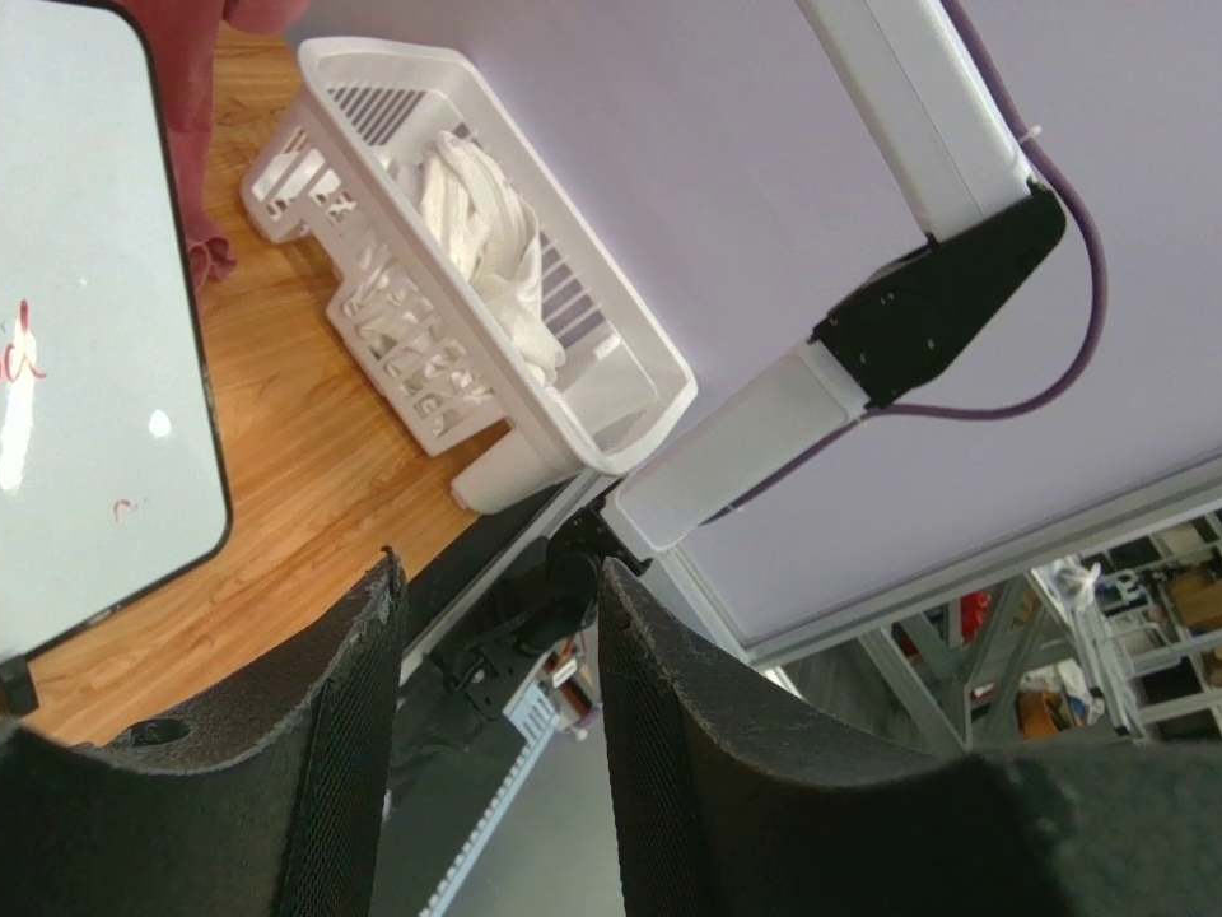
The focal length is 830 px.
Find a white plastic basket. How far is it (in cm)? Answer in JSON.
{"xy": [388, 93], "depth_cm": 78.2}
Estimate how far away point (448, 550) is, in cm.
68.6
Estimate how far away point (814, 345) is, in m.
0.488
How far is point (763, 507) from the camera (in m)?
0.883
